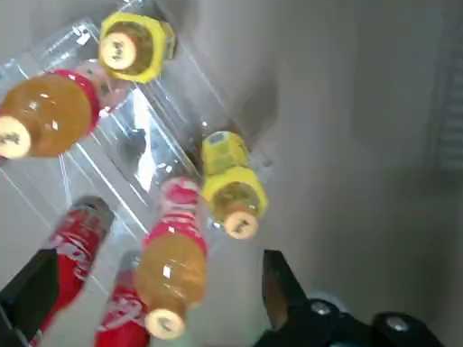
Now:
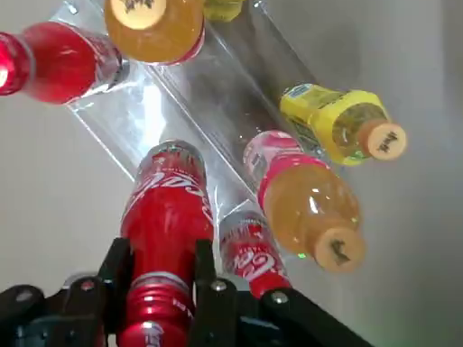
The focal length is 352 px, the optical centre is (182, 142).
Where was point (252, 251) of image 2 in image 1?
[124, 297]
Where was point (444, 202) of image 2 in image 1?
[339, 239]
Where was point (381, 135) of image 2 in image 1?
[236, 221]
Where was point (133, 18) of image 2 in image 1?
[5, 150]
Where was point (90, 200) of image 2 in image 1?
[30, 207]
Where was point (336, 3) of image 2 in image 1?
[260, 60]
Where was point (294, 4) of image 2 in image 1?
[222, 57]
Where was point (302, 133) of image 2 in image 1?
hidden
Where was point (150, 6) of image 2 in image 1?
[17, 143]
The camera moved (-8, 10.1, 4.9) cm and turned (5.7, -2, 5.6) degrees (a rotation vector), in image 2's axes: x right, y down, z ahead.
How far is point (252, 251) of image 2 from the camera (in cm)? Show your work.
Same point in image 1: (124, 297)
Lens distortion: small
Corrected for the turn = (124, 297) rotated by (-5.7, 2, -5.6) degrees = (152, 345)
Parallax in x = 152 - 252 = -100 px
Pixels from centre = 152 - 182 = -30 px
Depth = (focal length · move right - pixels from centre · move ahead) / parallax = (352 · (-8) - (-30) · 4.9) / (-100) = (-2816 - (-147)) / (-100) = -2669 / (-100) = 26.7 cm
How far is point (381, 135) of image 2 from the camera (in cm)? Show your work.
Same point in image 1: (236, 221)
Lens distortion: small
Corrected for the turn = (236, 221) rotated by (-5.7, 2, -5.6) degrees = (260, 253)
Parallax in x = 260 - 381 = -121 px
Pixels from centre = 260 - 182 = 78 px
Depth = (focal length · move right - pixels from centre · move ahead) / parallax = (352 · (-8) - 78 · 4.9) / (-121) = (-2816 - 382.2) / (-121) = -3198.2 / (-121) = 26.4 cm
